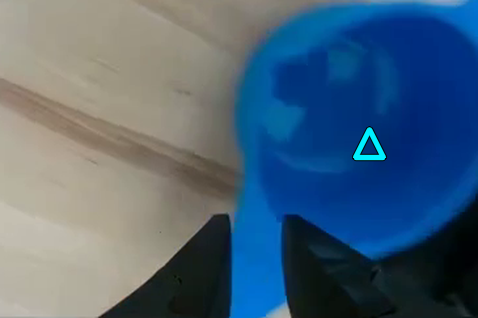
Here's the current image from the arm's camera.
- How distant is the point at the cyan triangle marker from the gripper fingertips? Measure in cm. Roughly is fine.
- 8 centimetres
